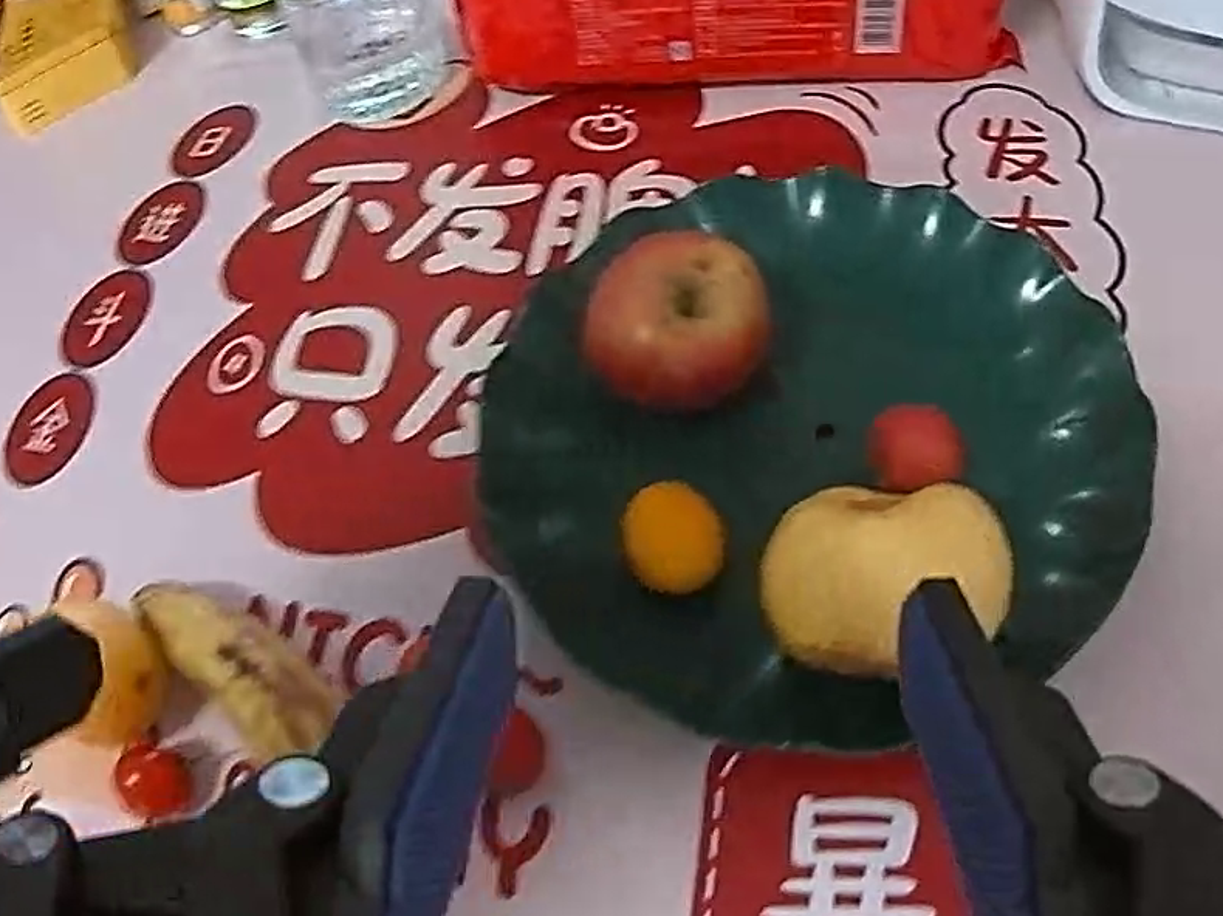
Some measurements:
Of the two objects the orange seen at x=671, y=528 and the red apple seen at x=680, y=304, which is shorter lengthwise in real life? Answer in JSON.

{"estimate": "orange"}

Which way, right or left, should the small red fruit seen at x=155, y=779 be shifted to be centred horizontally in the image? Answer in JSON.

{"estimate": "right"}

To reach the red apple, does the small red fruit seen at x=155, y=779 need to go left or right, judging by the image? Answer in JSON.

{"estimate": "right"}

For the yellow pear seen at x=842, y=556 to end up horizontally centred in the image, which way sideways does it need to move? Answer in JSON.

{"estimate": "left"}

